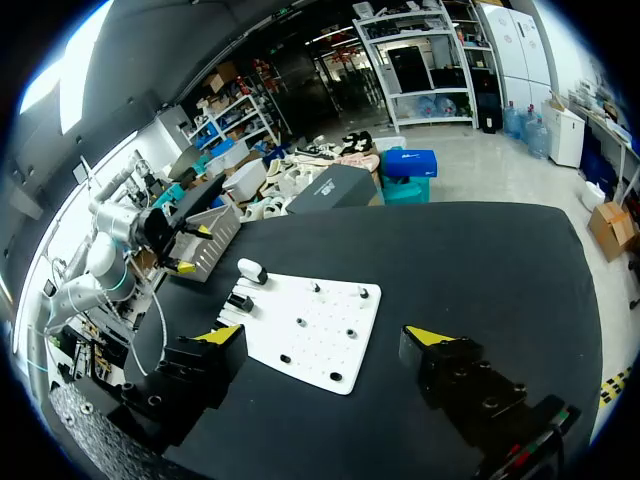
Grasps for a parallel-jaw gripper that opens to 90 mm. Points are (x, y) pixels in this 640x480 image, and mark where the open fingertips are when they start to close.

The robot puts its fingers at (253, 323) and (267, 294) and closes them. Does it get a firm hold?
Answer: No

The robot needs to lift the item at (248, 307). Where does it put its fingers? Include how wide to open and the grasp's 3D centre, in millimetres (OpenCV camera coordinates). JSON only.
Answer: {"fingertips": [[241, 295], [245, 317]], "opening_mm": 57, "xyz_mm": [-150, 101, 360]}

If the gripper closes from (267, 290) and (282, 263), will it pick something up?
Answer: No

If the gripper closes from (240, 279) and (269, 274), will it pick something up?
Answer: Yes

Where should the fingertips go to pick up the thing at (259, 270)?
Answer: [[248, 289], [261, 260]]

